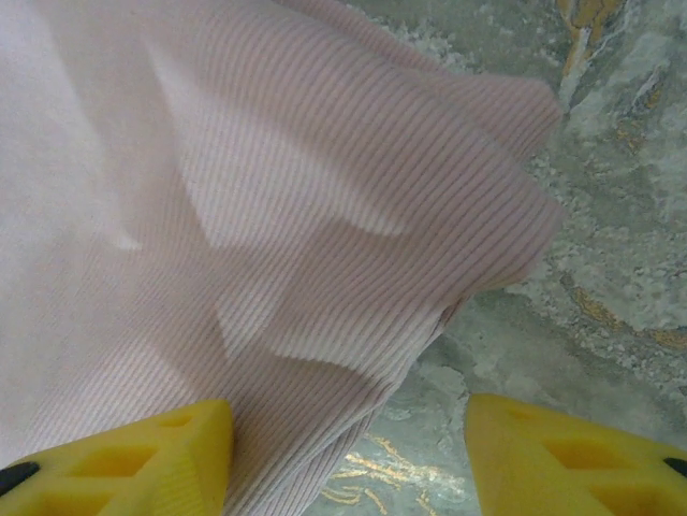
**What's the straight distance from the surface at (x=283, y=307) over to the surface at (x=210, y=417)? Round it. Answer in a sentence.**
Between the surface at (x=283, y=307) and the surface at (x=210, y=417), the distance is 3 cm.

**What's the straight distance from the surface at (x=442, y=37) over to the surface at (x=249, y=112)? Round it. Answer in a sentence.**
Between the surface at (x=442, y=37) and the surface at (x=249, y=112), the distance is 5 cm.

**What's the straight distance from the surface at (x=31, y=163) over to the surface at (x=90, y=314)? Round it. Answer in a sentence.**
Between the surface at (x=31, y=163) and the surface at (x=90, y=314), the distance is 5 cm.

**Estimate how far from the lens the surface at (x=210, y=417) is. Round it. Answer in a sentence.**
The distance from the camera to the surface at (x=210, y=417) comes out to 8 cm.

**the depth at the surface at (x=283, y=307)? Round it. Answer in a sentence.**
As far as I can tell, the surface at (x=283, y=307) is 9 cm from the camera.

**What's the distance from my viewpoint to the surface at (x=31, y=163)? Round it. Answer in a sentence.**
The depth of the surface at (x=31, y=163) is 13 cm.

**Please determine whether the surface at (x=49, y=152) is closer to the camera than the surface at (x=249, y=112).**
No.

